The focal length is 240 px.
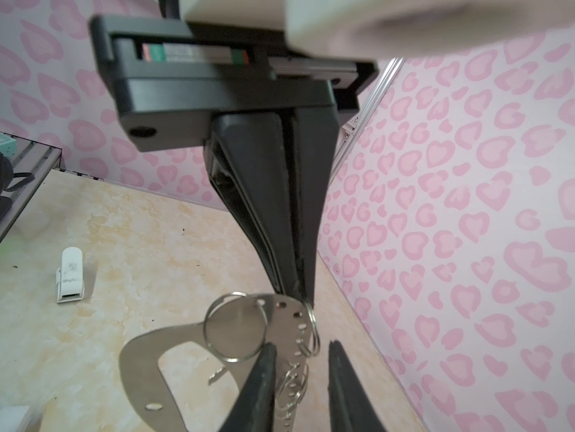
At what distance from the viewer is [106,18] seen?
0.069 m

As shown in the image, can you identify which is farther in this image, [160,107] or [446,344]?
[446,344]

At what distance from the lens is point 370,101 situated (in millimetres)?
794

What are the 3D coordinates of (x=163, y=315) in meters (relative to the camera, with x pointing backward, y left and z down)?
(-0.411, 0.202, 0.154)

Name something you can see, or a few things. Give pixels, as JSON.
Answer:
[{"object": "keyring", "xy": [146, 377]}, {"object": "large split ring", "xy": [234, 328]}, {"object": "small wire ring", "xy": [313, 328]}]

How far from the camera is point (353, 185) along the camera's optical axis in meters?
0.821

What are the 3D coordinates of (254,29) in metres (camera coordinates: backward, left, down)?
(-0.083, 0.011, -0.059)

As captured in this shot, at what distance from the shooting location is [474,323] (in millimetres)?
480

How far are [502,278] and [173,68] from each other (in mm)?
626

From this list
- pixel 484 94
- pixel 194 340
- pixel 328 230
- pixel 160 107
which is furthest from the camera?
pixel 328 230

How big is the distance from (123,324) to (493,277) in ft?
2.212

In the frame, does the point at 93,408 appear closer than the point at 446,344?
Yes

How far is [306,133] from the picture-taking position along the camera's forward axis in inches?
3.47

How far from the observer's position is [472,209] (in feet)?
1.726

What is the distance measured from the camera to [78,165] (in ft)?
2.102

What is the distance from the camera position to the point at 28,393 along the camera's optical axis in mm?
275

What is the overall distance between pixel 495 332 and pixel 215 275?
0.577 m

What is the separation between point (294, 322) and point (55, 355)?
14.59 inches
